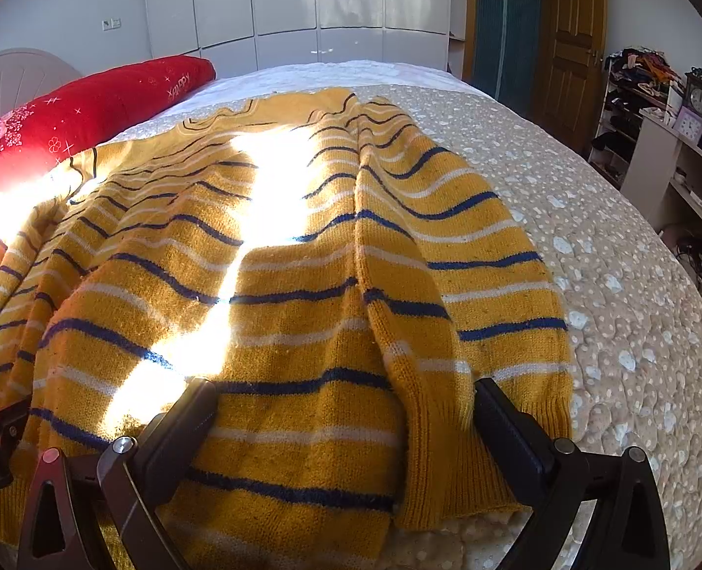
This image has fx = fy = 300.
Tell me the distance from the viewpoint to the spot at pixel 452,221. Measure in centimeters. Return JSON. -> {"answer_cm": 16.1}
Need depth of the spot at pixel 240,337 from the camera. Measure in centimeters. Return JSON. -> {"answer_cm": 11.6}
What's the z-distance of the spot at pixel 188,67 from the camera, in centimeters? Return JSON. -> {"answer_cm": 74.7}
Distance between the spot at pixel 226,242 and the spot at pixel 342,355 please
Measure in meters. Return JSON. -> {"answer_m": 0.094}
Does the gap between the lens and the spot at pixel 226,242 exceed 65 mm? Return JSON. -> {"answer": true}
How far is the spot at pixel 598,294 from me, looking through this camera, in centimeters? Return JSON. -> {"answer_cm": 13.9}
